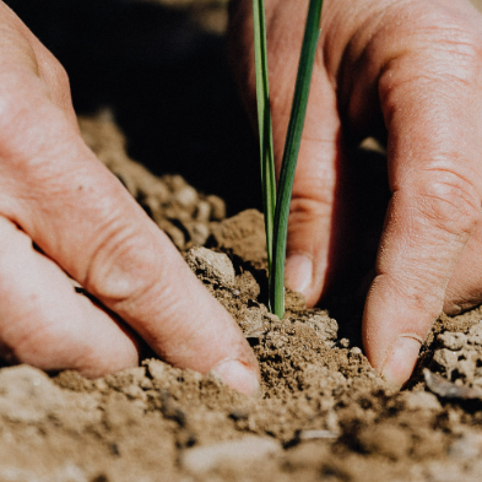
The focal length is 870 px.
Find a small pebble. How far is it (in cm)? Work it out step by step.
Position in the image: (229, 453)
Edges: (182, 461), (279, 444)
Apparent size = sqrt((279 - 182)^2 + (461 - 444)^2) = 98 px
Actual size: about 2.1 cm
Distance from the camera = focal length * actual size / apparent size = 870 * 2.1 / 98 = 18.6 cm
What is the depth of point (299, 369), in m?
0.224
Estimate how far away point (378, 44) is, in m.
0.260
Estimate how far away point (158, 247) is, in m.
0.211
